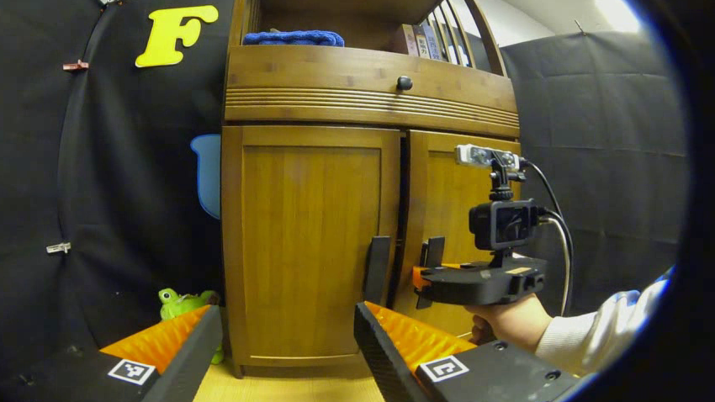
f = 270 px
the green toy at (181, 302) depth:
45.8 centimetres.
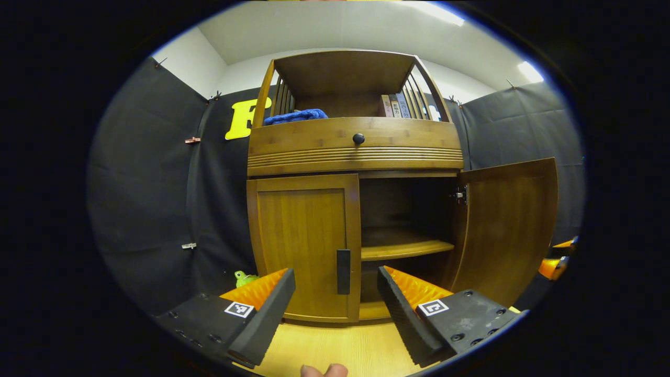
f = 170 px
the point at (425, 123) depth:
35.2 centimetres.
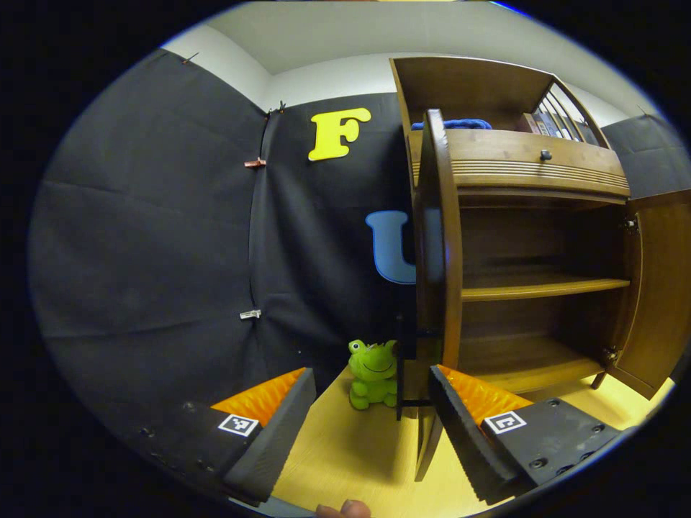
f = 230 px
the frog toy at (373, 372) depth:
51.3 centimetres.
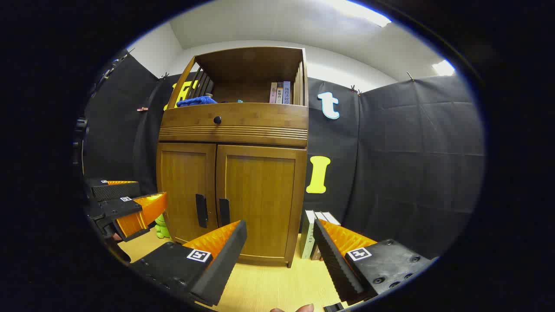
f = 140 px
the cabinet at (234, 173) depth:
40.1 centimetres.
